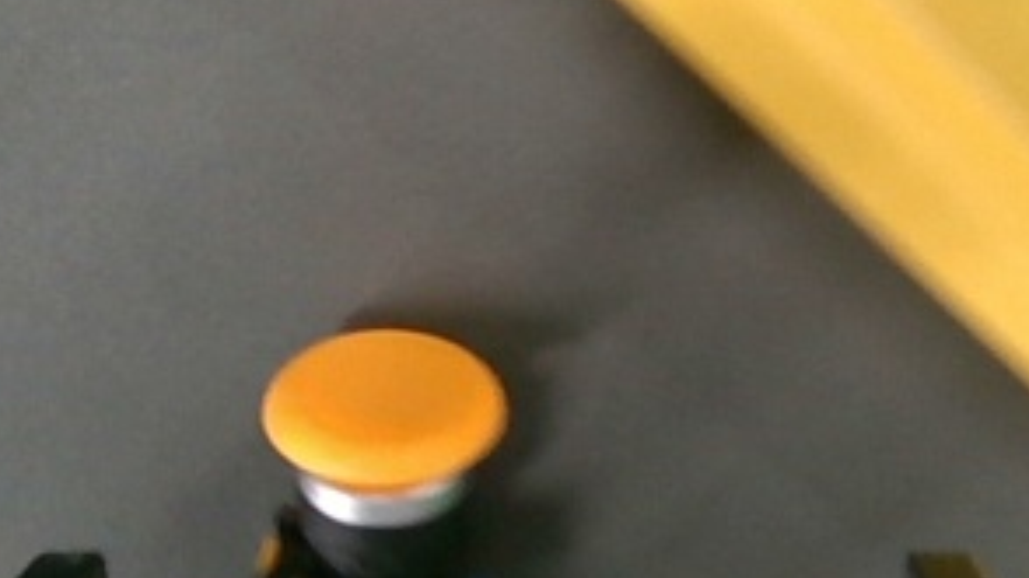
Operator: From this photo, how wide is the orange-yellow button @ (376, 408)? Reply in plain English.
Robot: Width-wise, the orange-yellow button @ (376, 408) comes in at 4.0 centimetres.
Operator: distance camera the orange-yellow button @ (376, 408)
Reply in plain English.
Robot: In camera coordinates, the orange-yellow button @ (376, 408) has a depth of 22.2 centimetres.
